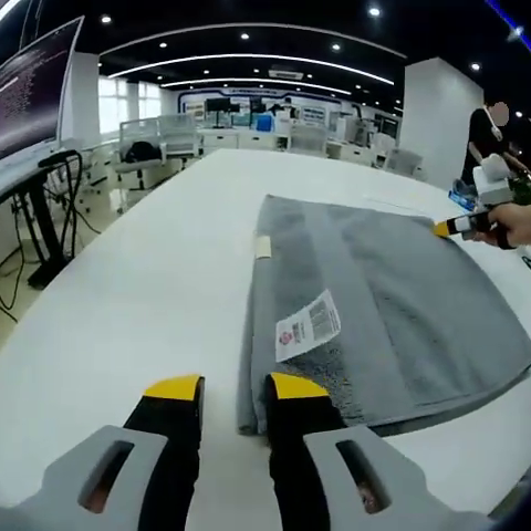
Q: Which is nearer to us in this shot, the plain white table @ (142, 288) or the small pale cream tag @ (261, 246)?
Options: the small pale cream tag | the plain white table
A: the plain white table
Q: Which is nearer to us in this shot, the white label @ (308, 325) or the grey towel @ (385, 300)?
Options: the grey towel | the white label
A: the white label
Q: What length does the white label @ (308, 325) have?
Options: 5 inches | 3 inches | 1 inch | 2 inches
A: 2 inches
